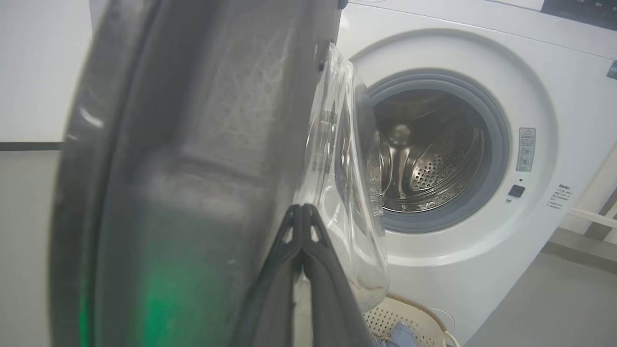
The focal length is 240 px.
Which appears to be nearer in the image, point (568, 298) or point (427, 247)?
point (427, 247)

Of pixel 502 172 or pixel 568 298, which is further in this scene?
pixel 568 298

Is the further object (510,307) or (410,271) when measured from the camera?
(510,307)

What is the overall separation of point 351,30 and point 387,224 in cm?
40.5

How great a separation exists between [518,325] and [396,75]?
2.807 ft

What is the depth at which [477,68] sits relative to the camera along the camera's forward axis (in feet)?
1.286

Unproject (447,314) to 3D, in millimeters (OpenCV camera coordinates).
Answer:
(334, 351, 559)

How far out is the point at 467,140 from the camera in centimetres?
44.6

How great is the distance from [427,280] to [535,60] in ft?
1.557

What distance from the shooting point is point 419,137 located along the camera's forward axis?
0.484m

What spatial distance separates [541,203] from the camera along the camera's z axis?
422mm

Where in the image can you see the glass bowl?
(346,159)

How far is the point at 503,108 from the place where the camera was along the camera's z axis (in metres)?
0.403

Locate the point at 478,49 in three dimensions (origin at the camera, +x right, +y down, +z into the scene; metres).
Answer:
(0.280, -0.195, 0.381)

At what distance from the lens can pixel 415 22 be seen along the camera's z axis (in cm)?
39.0

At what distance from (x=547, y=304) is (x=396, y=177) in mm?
845

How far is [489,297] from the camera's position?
0.512m

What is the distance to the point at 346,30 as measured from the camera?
0.419m
